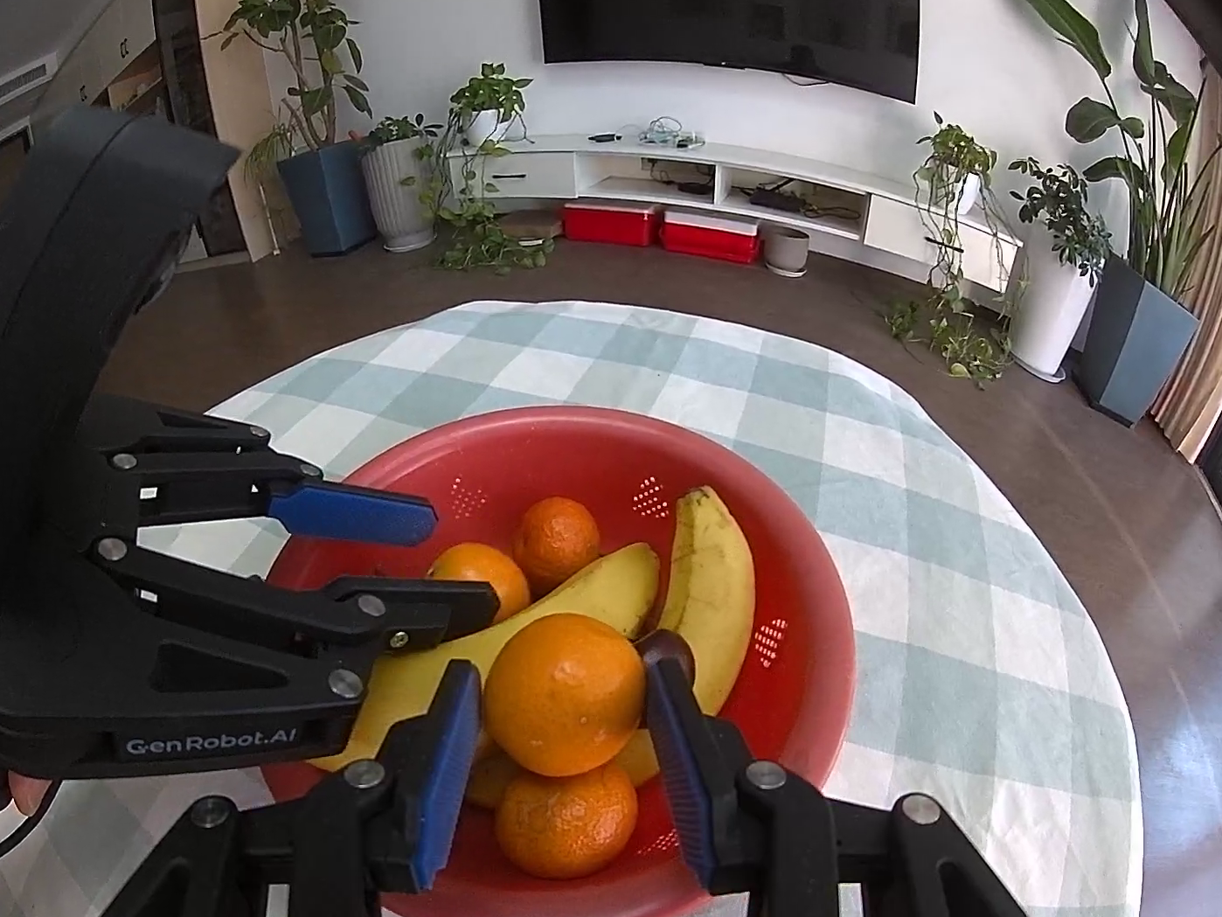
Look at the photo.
[request] the orange at x=561, y=698 how wide
Roughly is fine.
[reply] 35mm.
[request] I want to know how far the orange at x=561, y=698 is from the camera. Roughly is fine.
[reply] 110mm.
[request] How much distance separates the camera from the red bowl at x=483, y=470? Roughly is fine.
[reply] 223mm.
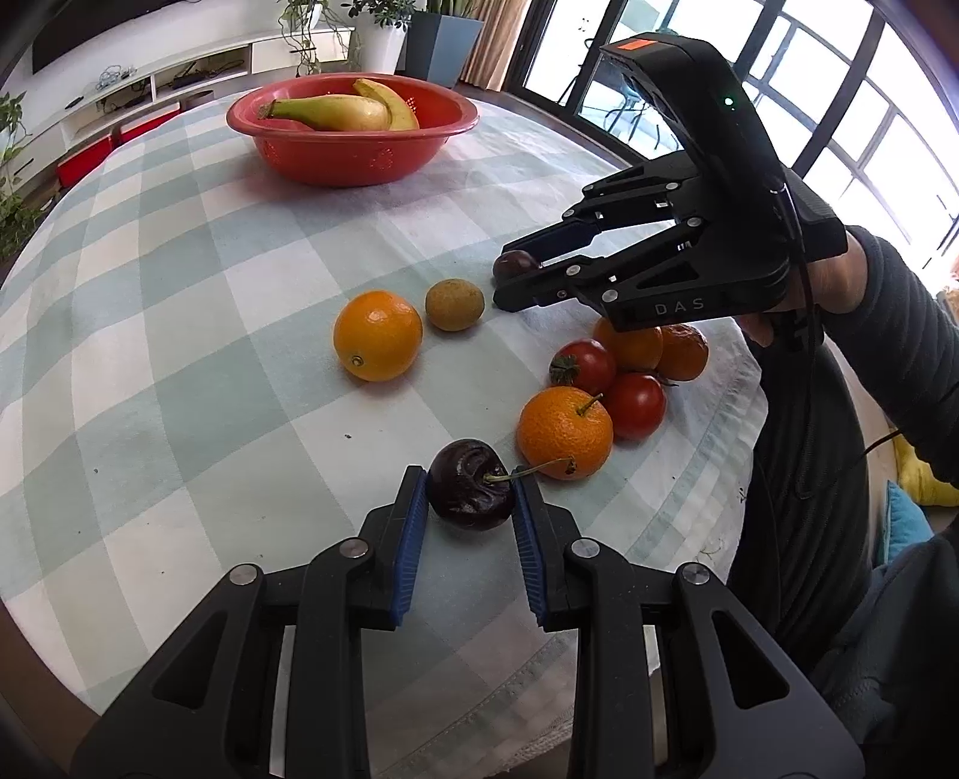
[request] I want to know how far the red colander bowl at x=307, y=155 is from the camera. Roughly is fine.
[reply] 181mm.
[request] How much distance separates the camera from the green-white checked cloth at x=184, y=428? Roughly is fine.
[reply] 121mm.
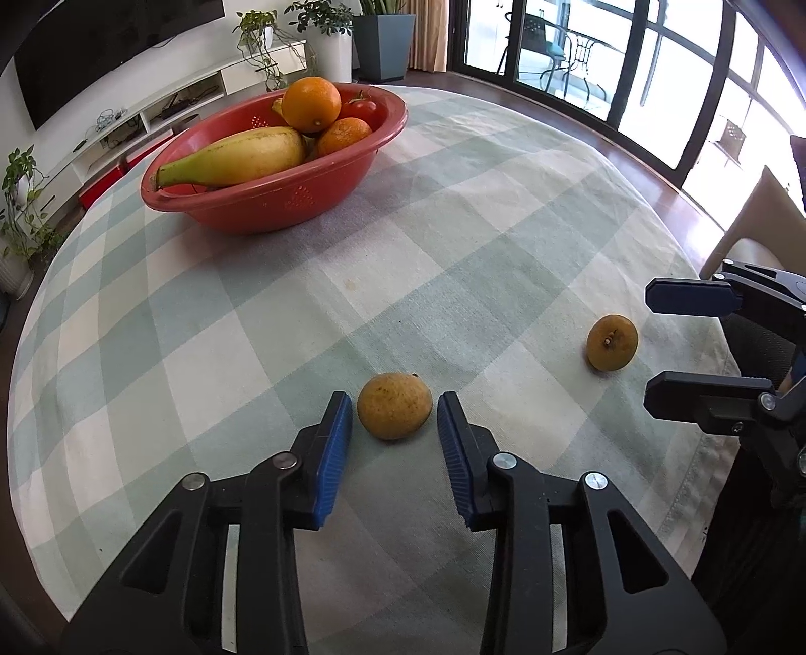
[request] I want to know how far the small yellow-brown fruit at x=396, y=403 is from the camera. Roughly is fine.
[reply] 108mm.
[request] How much distance separates the camera from the tomato at x=362, y=108? Roughly is fine.
[reply] 180mm.
